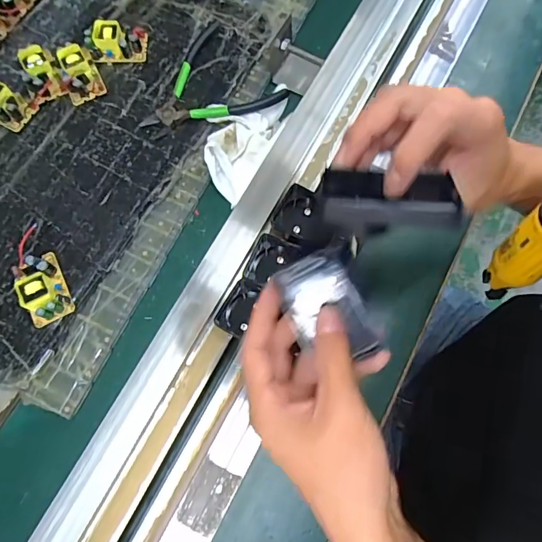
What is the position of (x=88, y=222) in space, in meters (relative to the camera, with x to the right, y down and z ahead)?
(-0.176, -0.047, 0.411)

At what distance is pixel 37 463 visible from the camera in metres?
0.368

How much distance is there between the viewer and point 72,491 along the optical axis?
310mm

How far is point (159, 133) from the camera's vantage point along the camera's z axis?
437 mm

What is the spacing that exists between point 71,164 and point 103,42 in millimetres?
137

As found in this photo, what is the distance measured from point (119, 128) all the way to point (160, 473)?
0.331 meters

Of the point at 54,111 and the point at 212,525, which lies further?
the point at 54,111

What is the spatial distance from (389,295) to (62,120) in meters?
0.375

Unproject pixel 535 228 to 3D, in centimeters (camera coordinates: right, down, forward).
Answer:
(15.3, -2.5, 24.7)

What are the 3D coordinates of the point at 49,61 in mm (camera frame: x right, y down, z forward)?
(-231, -218, 443)

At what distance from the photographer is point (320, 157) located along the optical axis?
394 millimetres

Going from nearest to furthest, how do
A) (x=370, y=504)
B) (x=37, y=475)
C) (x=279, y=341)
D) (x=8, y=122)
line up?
(x=370, y=504)
(x=279, y=341)
(x=37, y=475)
(x=8, y=122)

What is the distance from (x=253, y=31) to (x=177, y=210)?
0.742ft

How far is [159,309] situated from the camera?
400mm

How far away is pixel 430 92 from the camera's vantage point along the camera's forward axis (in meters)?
0.244

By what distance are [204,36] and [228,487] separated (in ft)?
1.471

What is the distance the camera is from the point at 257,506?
35.0 cm

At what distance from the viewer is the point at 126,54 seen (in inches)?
18.06

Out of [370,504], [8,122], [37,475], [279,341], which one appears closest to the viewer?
[370,504]

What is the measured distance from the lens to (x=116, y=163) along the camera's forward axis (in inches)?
16.90

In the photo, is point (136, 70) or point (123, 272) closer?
point (123, 272)

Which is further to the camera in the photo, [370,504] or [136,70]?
[136,70]

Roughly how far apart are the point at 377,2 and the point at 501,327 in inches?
13.19
